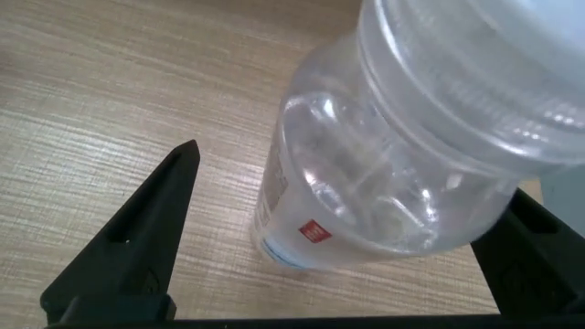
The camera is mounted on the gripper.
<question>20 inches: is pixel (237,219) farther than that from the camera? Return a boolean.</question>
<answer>false</answer>
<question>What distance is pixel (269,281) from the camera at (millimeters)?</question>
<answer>Around 198 millimeters.</answer>
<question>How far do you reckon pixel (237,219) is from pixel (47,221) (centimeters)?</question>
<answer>The distance is about 11.8 centimeters.</answer>
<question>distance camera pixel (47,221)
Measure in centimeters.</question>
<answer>About 18.6 centimeters from the camera.</answer>
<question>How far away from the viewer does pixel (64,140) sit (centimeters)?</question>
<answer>Pixel (64,140) sits about 20.4 centimeters away.</answer>
